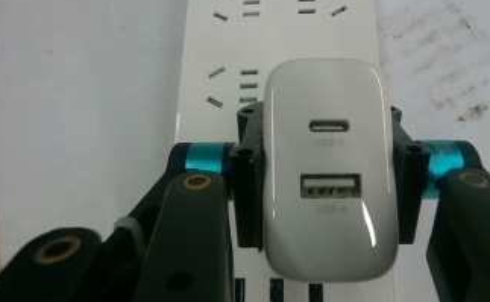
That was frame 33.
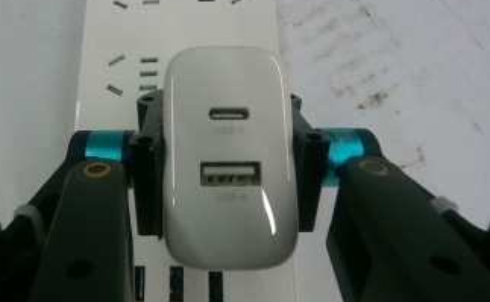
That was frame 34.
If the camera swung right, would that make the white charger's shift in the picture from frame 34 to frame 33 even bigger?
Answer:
no
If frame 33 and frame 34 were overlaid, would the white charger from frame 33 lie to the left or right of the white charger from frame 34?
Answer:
right
